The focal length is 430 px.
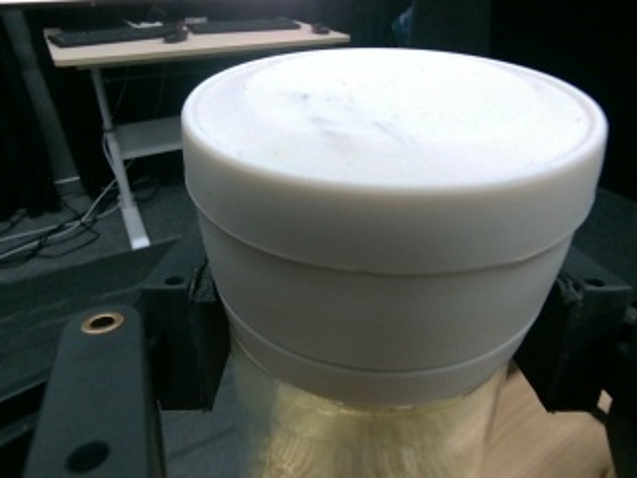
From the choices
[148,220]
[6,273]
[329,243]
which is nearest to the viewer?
[329,243]

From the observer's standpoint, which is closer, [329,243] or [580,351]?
[329,243]

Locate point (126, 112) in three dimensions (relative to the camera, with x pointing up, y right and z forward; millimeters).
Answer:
(596, -905, 2034)

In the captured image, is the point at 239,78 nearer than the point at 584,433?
Yes

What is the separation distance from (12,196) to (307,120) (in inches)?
93.32

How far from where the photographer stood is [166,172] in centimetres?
222.9

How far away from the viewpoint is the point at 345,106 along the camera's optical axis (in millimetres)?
67

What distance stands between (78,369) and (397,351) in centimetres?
4.6

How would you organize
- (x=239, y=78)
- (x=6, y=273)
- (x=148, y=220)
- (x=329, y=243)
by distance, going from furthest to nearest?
(x=148, y=220) → (x=6, y=273) → (x=239, y=78) → (x=329, y=243)

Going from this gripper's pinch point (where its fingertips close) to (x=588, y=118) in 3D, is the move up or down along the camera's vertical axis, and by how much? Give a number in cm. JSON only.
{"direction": "up", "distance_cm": 2.4}

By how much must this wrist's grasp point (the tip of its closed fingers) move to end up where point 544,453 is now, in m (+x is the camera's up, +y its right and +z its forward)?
(-0.185, 0.190, 0.268)

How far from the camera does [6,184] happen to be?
1.946m

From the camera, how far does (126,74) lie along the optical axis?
1.970m

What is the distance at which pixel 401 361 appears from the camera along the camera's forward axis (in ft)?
0.208

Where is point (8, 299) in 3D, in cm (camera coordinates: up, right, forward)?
(-3.2, -16.4, 22.9)

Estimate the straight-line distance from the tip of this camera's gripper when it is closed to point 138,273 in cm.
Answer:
17.4

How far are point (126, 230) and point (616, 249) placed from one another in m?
1.890

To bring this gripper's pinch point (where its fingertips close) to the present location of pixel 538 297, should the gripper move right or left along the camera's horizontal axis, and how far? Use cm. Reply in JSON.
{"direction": "right", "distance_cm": 2.2}

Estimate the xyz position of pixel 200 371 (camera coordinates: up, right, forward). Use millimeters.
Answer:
(-24, -22, 80)

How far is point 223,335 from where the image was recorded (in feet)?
0.281

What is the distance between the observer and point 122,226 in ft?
6.225

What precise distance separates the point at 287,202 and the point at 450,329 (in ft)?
0.097

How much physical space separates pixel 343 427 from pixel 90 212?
2.093 meters

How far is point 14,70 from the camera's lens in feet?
5.908

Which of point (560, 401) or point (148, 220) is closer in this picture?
point (560, 401)

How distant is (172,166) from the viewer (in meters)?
2.226
